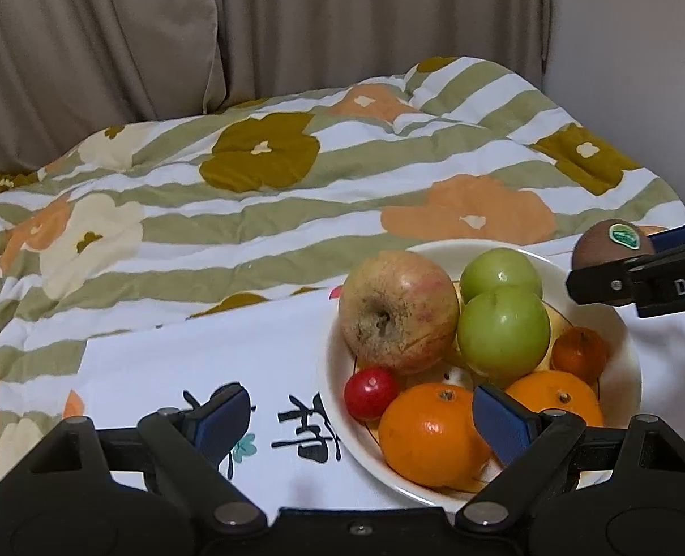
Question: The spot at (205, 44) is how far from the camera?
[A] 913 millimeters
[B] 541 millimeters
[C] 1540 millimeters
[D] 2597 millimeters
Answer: [A]

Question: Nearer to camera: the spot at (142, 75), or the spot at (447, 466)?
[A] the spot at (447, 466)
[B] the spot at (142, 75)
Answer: [A]

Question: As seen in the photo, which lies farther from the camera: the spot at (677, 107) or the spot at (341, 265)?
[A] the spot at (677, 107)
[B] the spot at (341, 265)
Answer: [A]

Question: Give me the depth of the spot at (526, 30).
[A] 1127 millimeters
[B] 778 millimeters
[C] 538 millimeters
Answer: [A]

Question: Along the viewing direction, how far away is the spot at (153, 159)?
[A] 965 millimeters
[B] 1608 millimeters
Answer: [A]

